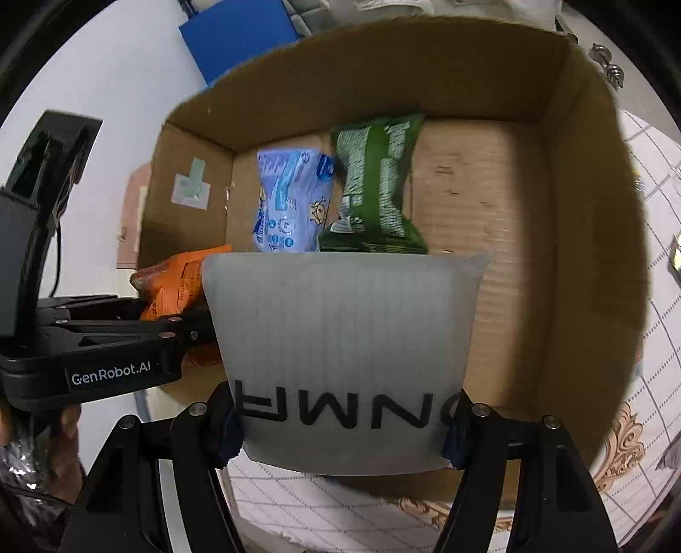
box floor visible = Yes.
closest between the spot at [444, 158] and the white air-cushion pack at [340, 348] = The white air-cushion pack at [340, 348].
